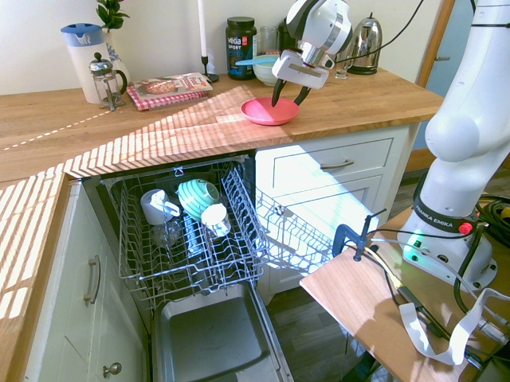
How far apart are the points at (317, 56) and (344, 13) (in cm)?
13.1
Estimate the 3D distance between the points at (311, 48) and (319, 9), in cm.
13.7
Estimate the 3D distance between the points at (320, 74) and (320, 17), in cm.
23.8
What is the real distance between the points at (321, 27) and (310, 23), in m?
0.031
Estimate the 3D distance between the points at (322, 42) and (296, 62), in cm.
12.6
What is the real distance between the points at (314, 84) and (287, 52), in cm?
15.8
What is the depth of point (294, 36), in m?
0.831
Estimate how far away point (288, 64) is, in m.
0.936
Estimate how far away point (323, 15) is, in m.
0.791
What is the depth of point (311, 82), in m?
1.019
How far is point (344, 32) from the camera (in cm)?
81.0
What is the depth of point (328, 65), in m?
0.983
